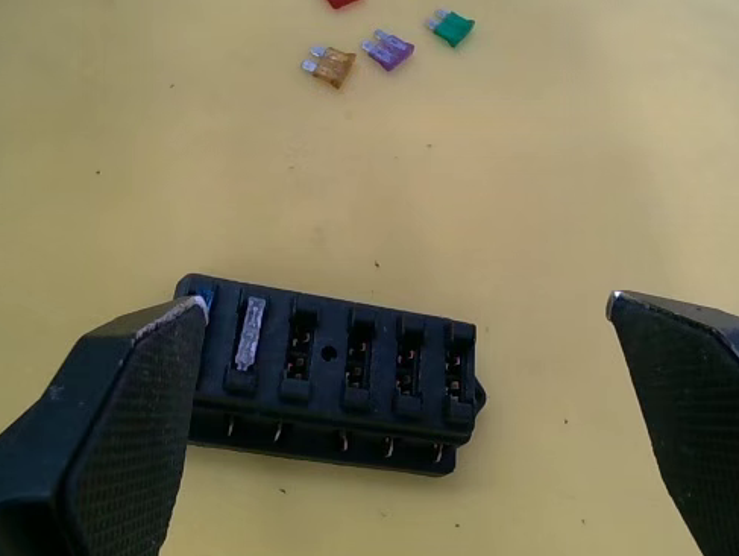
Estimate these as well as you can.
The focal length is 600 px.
- What distance separates the fuse box at (334, 369) from the camera in inches? Just the number.
= 7
- Work out how far the grey fuse at (251, 331) is from the camera's viewpoint. In inches, please. Just the number.
= 7
- Compute the depth of the spot at (346, 312) in camera coordinates. In inches, please. Just the number.
= 7
